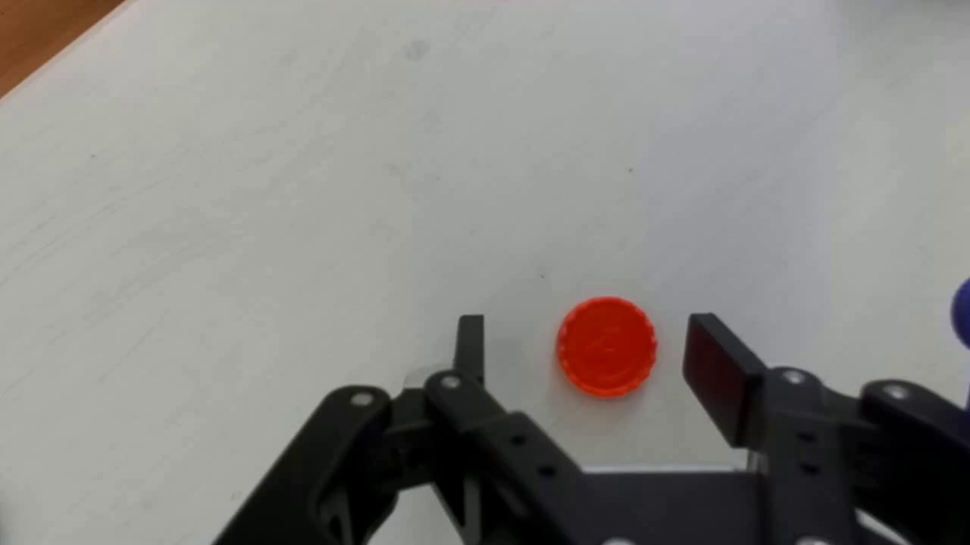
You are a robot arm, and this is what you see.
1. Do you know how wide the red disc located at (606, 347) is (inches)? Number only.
1.3
